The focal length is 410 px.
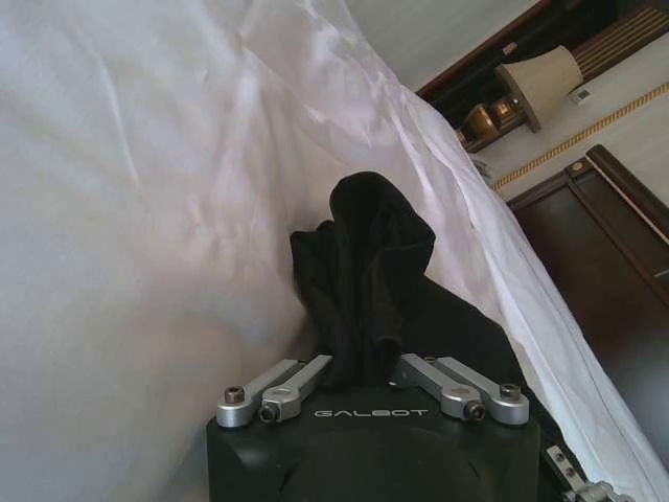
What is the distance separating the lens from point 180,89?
176mm

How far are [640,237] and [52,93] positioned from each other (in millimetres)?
2017

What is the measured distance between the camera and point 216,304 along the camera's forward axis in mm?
135

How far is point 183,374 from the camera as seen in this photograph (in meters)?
0.116

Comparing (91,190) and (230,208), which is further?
(230,208)

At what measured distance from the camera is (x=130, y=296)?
110mm

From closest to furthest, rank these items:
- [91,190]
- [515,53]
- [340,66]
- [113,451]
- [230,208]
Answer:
[113,451] → [91,190] → [230,208] → [340,66] → [515,53]

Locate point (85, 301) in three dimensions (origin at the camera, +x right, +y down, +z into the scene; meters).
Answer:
(-0.061, 0.011, 0.100)

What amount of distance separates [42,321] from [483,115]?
2532 mm

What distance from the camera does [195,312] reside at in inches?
4.96

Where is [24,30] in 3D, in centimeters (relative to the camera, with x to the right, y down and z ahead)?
(-9.8, -7.1, 12.9)

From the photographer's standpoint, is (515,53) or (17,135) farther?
(515,53)

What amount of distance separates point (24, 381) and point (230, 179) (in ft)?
0.351

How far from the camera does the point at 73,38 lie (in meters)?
0.144

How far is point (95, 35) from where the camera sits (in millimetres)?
154

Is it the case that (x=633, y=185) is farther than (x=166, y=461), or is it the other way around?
(x=633, y=185)

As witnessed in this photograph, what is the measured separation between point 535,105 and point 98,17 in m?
2.406

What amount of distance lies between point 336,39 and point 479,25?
10.273 ft

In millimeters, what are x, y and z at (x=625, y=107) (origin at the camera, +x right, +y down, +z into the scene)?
(1474, -758, 2078)

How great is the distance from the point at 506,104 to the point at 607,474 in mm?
2242

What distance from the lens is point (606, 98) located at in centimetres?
218.4

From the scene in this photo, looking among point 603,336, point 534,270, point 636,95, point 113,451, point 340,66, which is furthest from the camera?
point 636,95

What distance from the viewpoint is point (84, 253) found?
0.105 metres
